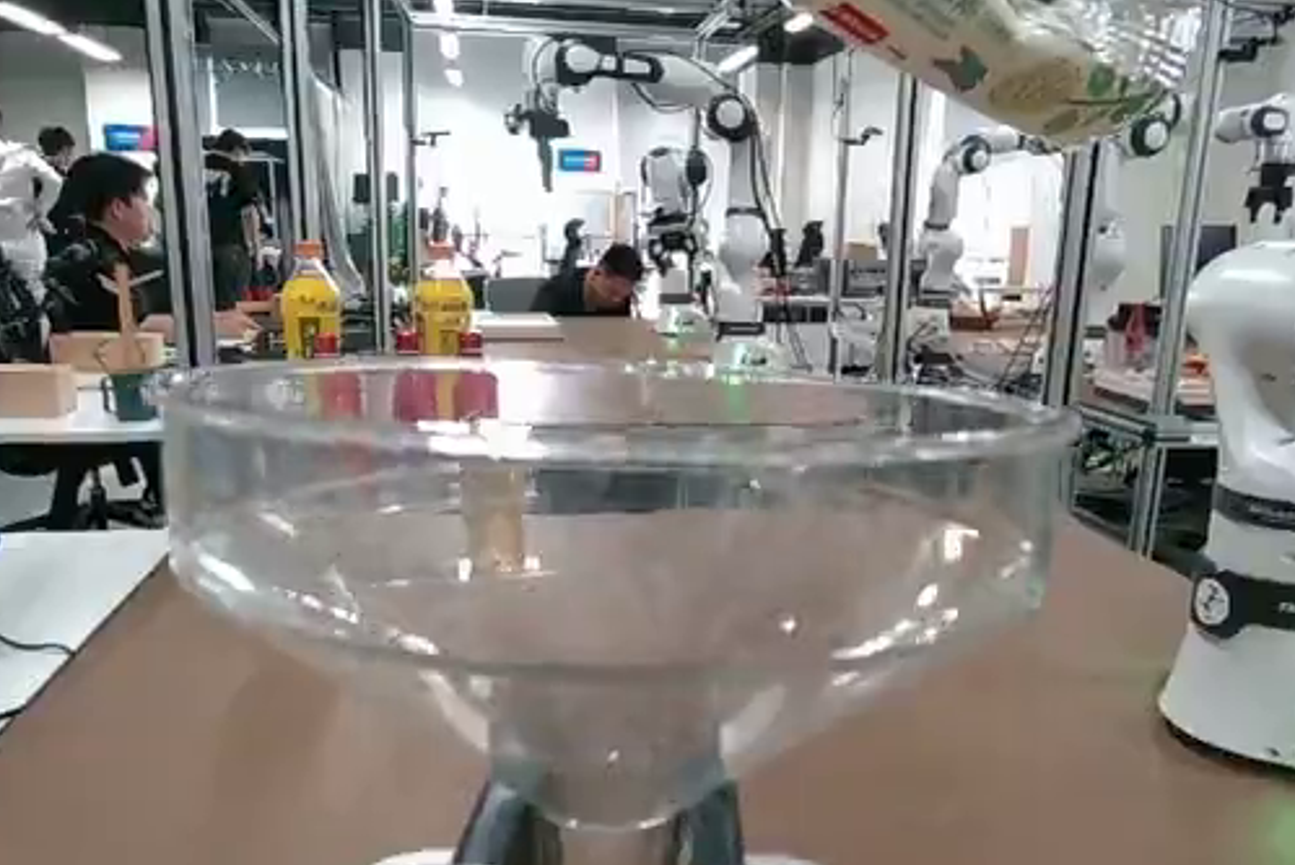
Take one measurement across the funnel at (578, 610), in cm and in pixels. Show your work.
Physical span ~ 8.6 cm
Opposite edges: (179, 573), (946, 646)
Apparent span = sqrt((946 - 179)**2 + (646 - 573)**2) = 770 px
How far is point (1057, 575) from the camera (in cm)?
118.6
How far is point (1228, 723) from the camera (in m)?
0.766
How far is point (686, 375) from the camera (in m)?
0.223
